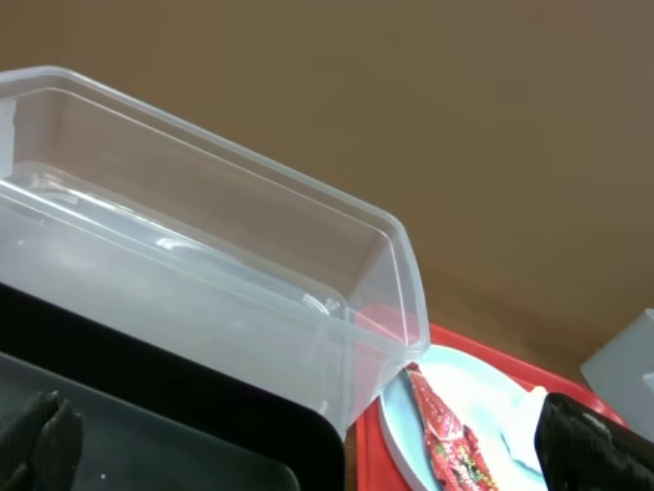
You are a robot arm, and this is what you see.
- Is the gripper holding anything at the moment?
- No, the gripper doesn't appear to be holding anything.
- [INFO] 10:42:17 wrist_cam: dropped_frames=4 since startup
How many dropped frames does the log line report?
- The log line reports 4 dropped frames.
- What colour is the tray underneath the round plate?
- The tray under the plate is red.
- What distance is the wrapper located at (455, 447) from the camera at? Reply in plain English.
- Close to 0.348 m.
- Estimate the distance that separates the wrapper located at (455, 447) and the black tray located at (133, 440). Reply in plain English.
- Somewhere around 0.224 m.
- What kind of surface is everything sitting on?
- The things are on a plain brown surface that looks like a tabletop.
